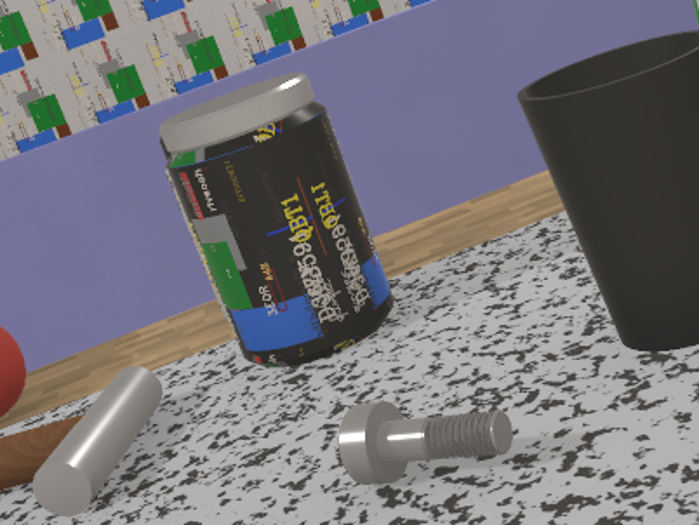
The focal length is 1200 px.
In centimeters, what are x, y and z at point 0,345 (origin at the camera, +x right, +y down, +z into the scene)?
(-20.1, 4.8, 69.6)

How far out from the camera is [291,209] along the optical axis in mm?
589

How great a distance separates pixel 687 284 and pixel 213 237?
0.24 meters

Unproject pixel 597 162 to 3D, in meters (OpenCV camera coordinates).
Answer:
(0.092, -0.037, 0.447)

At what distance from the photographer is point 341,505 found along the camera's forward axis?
0.44 m

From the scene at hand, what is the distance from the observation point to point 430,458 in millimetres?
428

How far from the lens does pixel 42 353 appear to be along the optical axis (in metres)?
1.04

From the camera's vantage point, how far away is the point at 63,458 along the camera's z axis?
0.52 m

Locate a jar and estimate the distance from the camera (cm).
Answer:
[279, 221], 58.9 cm

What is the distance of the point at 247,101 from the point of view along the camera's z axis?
0.58 meters

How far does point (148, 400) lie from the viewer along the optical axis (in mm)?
601

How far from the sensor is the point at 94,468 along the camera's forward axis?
1.730 ft
